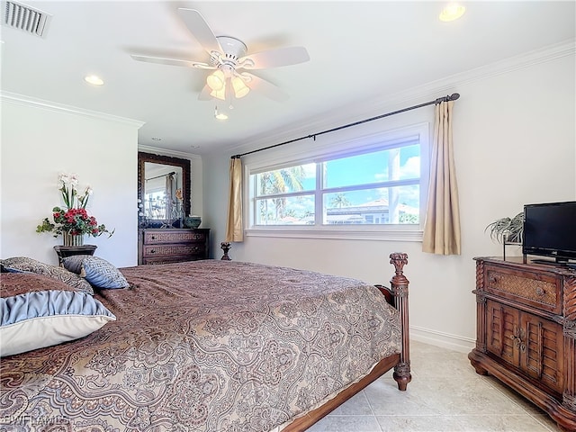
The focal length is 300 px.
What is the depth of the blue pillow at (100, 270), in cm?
171.3
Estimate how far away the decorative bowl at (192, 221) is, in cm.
534.8
